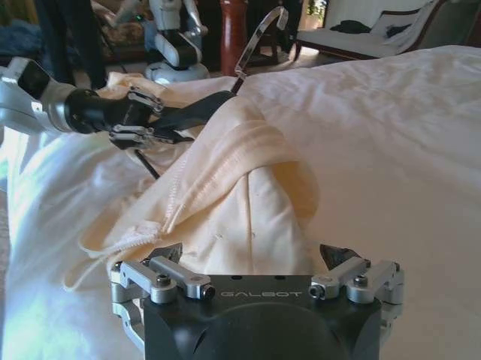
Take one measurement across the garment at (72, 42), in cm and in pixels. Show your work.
Actual size ≈ 37.2 cm
Edge pixels: (47, 48), (99, 37)
Apparent size = √((99 - 47)² + (48 - 37)²) = 53 px
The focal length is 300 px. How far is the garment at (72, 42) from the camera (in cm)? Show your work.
Depth = focal length · actual size / apparent size = 300 · 37.2 / 53 = 210.6 cm
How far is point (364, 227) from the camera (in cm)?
37.2
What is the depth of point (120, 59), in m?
3.580
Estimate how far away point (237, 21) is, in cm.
100.7
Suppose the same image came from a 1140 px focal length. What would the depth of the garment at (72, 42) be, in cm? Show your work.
Depth = focal length · actual size / apparent size = 1140 · 37.2 / 53 = 800.2 cm
